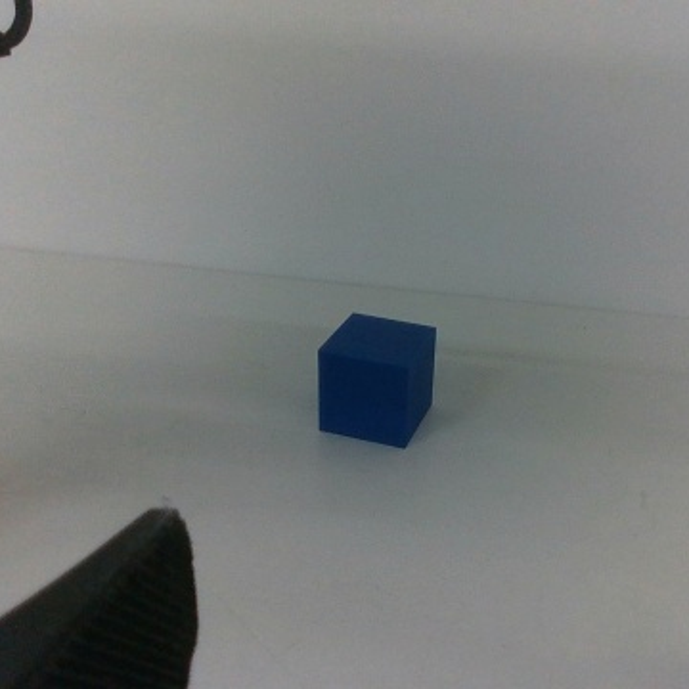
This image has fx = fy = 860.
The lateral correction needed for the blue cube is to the left.
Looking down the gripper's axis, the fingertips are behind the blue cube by 12.3 inches.
